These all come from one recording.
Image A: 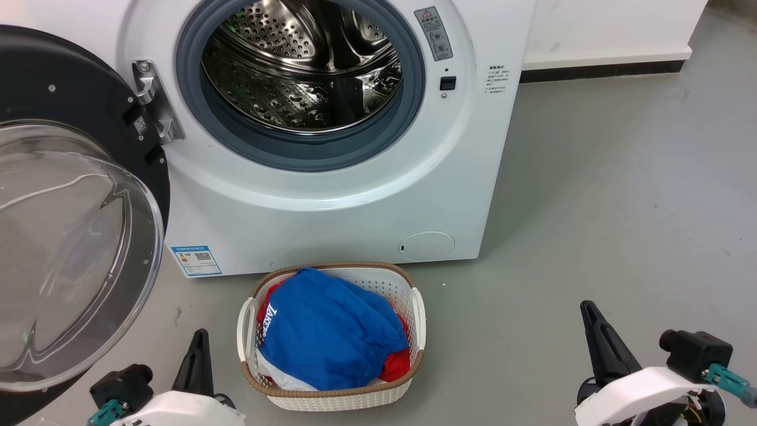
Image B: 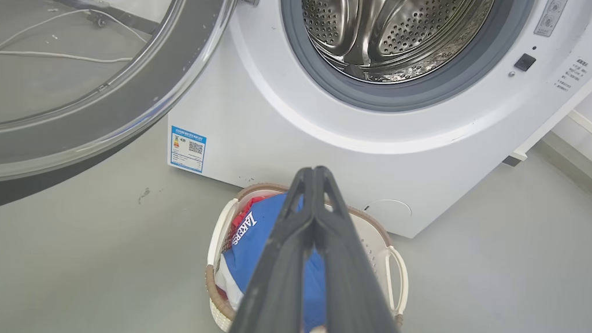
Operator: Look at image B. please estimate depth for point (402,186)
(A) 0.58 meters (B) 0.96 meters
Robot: A
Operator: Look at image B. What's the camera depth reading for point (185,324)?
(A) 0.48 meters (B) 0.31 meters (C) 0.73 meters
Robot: A
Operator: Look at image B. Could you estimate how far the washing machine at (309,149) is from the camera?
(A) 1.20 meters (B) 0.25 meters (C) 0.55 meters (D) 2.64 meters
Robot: C
